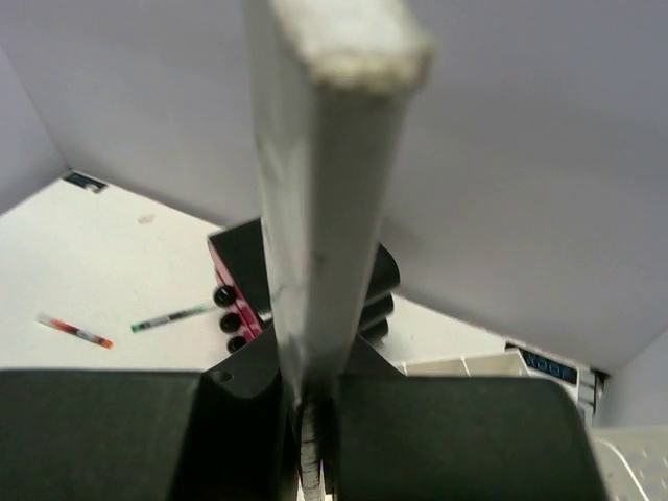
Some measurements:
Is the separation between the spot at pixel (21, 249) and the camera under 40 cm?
No

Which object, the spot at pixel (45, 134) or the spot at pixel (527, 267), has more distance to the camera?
The spot at pixel (45, 134)

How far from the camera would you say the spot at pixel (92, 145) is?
86.5 cm

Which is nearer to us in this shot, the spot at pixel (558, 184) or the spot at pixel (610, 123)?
The spot at pixel (610, 123)

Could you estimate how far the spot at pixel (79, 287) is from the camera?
70.8 cm

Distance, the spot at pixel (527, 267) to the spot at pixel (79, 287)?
73.2 cm

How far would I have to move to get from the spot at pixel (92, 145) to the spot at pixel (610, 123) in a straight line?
92.4 cm

